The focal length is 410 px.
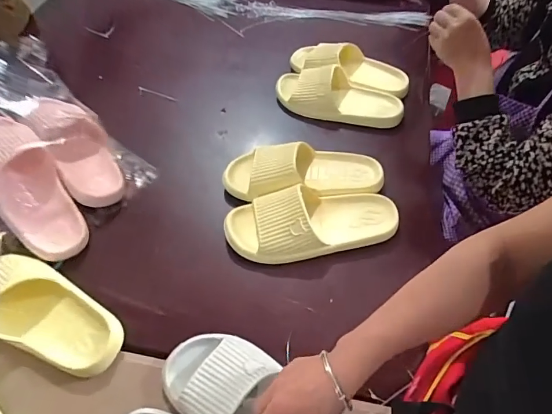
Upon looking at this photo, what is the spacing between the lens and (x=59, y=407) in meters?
0.53

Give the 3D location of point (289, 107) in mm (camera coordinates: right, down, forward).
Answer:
(26, -193, 791)

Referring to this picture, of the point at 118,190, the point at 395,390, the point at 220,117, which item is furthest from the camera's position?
the point at 220,117

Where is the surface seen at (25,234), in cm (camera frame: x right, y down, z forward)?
(-35.9, 3.8, 61.4)

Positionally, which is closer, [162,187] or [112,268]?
[112,268]

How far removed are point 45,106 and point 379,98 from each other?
1.935 feet

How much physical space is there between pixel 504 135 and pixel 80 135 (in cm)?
66.6

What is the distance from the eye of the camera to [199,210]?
2.285 feet

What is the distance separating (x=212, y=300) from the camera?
596 millimetres

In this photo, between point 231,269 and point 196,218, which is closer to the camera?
point 231,269

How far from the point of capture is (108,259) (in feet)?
2.11

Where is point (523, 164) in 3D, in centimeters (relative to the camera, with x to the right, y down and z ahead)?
(36.5, -6.3, 59.0)

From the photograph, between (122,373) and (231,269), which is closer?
(122,373)

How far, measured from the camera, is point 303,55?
0.88m

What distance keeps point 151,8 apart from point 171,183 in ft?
1.93

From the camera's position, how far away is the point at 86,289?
1.996 feet

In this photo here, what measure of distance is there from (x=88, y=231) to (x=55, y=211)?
0.180 ft

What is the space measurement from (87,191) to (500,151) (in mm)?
648

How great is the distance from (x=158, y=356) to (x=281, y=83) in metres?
0.52

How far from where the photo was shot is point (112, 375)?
1.814 ft

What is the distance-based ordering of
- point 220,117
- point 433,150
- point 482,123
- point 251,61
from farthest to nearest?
point 433,150 > point 251,61 > point 220,117 > point 482,123

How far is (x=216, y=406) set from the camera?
1.514 ft

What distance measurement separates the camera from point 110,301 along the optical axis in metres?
0.60
